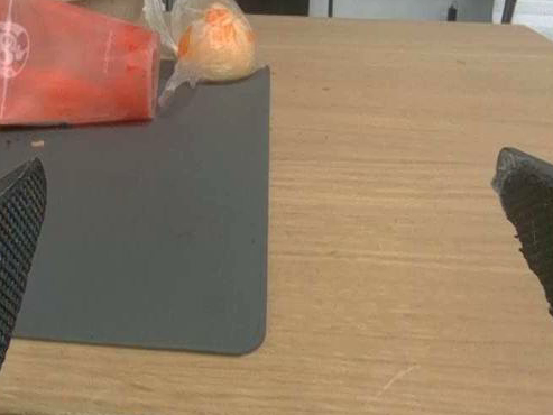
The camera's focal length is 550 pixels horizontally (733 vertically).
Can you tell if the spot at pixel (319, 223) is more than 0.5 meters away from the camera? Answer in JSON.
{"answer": false}
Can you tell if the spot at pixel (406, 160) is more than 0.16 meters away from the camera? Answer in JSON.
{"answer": true}
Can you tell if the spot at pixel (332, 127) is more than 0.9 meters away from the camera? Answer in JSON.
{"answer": false}
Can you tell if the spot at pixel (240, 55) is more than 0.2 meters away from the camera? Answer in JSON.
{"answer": true}
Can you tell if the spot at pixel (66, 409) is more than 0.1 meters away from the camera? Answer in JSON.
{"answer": true}
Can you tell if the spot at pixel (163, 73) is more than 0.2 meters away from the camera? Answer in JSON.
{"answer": true}
